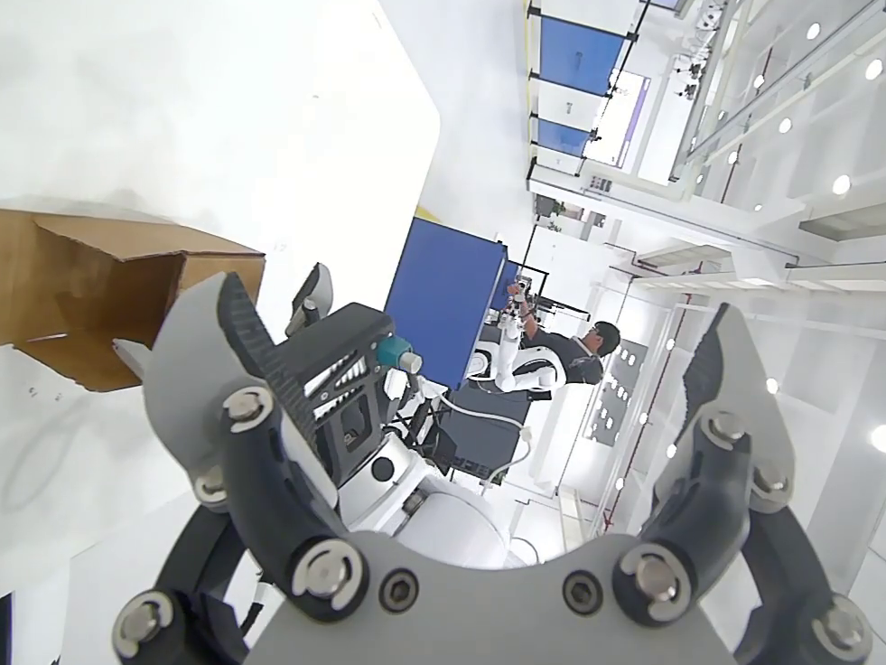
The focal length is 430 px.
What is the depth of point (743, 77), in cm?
749.6
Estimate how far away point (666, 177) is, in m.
7.559
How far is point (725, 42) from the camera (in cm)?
700.2
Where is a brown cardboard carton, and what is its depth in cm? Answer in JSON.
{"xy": [57, 287], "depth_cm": 26.0}
